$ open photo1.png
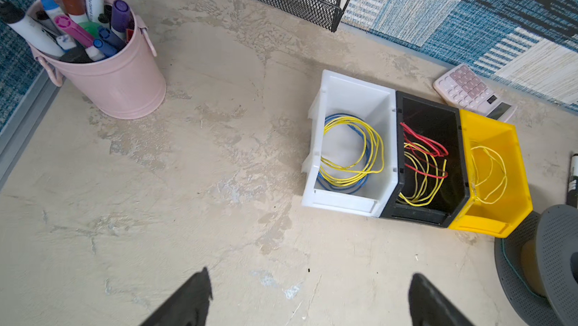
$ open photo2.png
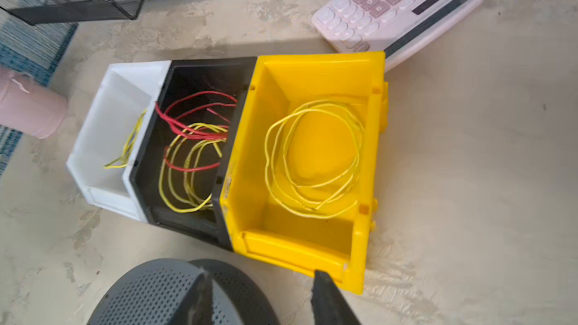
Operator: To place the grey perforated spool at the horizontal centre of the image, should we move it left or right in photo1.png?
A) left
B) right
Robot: A) left
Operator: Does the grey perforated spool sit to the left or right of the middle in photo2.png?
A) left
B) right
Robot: A) left
